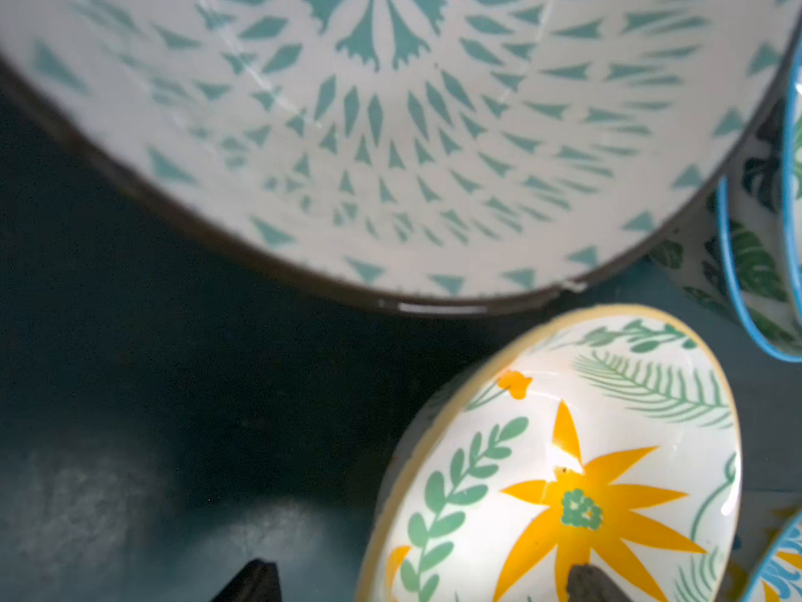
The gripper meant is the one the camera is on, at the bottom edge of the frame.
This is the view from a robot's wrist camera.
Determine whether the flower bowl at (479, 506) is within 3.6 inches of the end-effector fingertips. Yes
